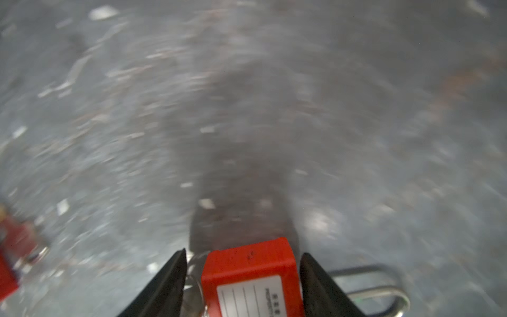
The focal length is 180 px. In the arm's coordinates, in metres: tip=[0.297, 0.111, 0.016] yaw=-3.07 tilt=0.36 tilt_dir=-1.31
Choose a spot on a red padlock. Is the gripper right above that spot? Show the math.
Red padlock: at (252, 270)
Where the gripper would land: (240, 259)
Offset right in the image ≈ 0.006 m
Offset up in the image ≈ 0.004 m
Image right, in the arm's axes = (cos(yaw), sin(yaw)) = (cos(-3.07), sin(-3.07)) = (-0.997, -0.072)
Image up, in the arm's axes = (-sin(yaw), cos(yaw)) = (0.072, -0.997)
Move = offset right × image right + offset up × image up = 0.006 × (-0.997, -0.072) + 0.004 × (0.072, -0.997) = (-0.006, -0.004) m
Goal = tip + move = (0.297, 0.111) + (-0.006, -0.004) = (0.291, 0.107) m
Length of the move = √((-0.006)² + (-0.004)²) = 0.007 m
Lined up (within 0.02 m)? 0.007 < 0.02, so yes
